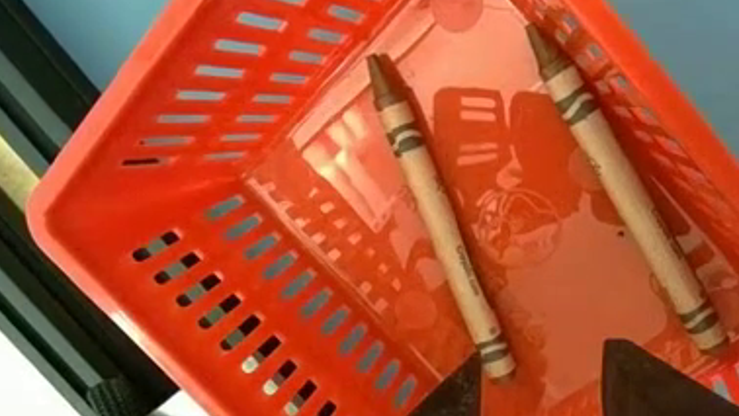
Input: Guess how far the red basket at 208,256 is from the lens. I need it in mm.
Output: 163 mm
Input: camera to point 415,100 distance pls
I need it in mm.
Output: 163 mm
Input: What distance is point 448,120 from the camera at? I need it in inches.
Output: 6.4 in
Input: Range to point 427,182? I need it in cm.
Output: 16.1 cm
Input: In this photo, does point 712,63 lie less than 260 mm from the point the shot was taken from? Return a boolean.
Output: true
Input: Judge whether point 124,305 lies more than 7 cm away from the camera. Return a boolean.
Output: true
